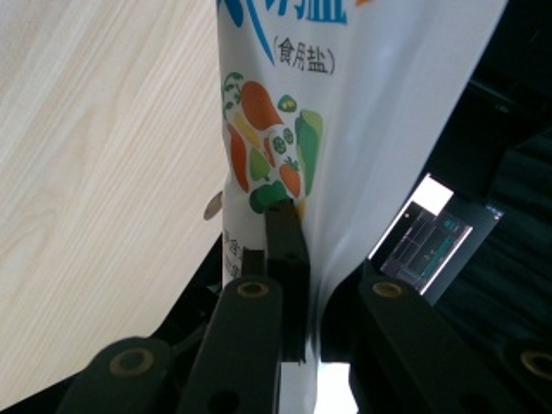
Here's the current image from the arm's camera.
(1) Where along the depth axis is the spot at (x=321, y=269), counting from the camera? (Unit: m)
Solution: That's 0.081m.
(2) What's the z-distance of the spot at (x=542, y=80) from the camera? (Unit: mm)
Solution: The spot at (x=542, y=80) sits about 1033mm away.
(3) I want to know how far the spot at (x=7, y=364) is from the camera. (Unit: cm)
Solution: Estimated at 31.5cm.
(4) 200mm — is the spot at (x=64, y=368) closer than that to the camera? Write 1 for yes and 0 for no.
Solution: 0
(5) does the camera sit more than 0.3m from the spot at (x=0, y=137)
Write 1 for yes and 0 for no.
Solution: 0
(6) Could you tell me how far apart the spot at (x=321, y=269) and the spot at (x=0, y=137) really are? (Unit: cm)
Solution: It's about 19.6cm.
